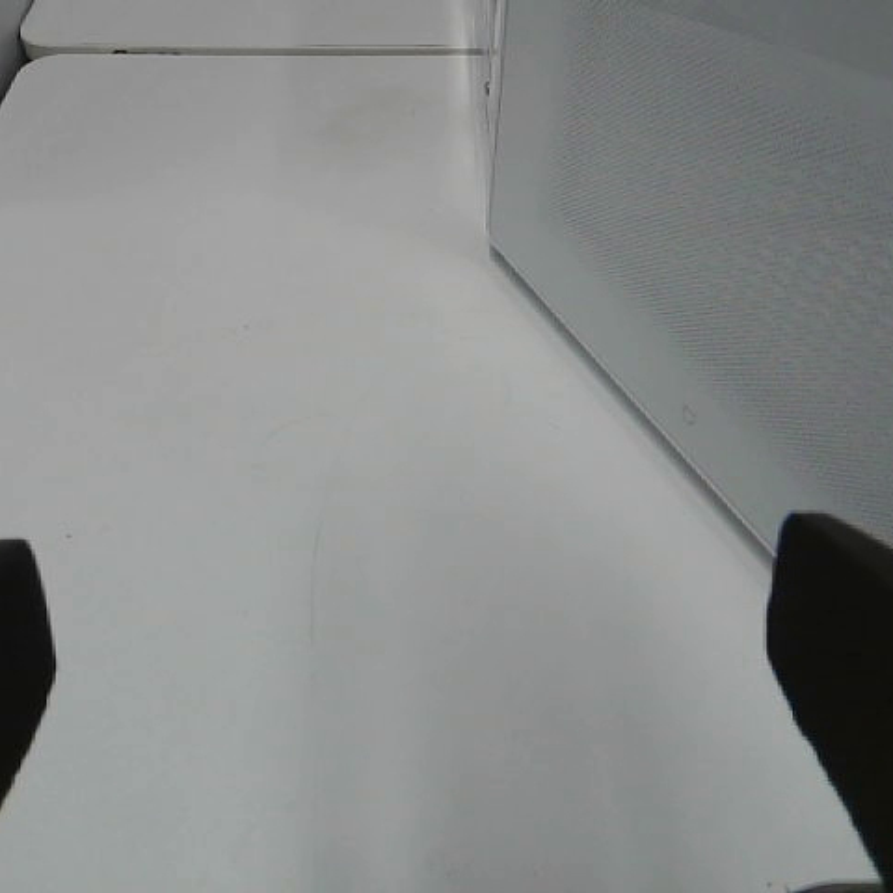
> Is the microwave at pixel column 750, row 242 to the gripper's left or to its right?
Right
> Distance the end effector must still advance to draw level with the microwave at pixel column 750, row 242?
24.9 cm
